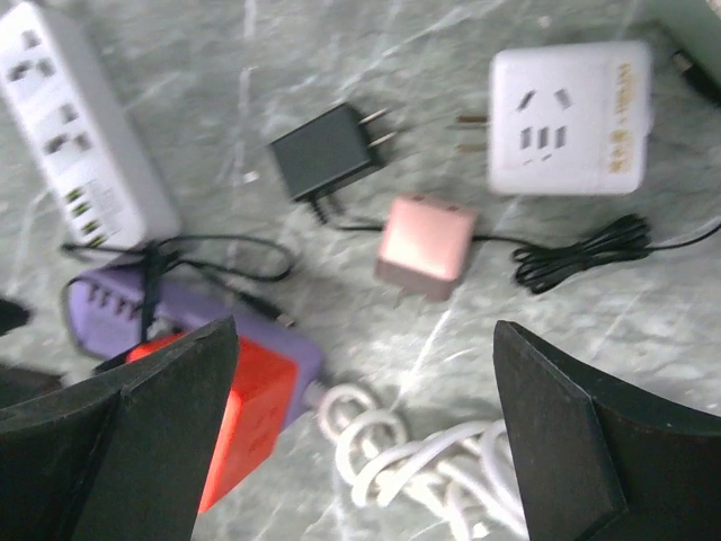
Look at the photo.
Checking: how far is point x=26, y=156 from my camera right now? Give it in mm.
Around 348 millimeters.
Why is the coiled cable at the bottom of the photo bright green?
It isn't green; it's white.
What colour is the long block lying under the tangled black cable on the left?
The long block under the black cable is purple.
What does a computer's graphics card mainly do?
A graphics card mainly produces the images that are shown on the screen.
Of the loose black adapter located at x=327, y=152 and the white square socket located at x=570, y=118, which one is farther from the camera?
The loose black adapter.
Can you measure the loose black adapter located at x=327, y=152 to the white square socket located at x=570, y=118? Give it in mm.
Around 117 millimeters.
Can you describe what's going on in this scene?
Several electrical items, including a black plug-in adapter, a white square socket, a white power strip and some cables, are spread over a grey marbled surface. There are also a small pink cube, an orange-red block and a purple block. Two dark gripper fingers reach in from the bottom of the view.
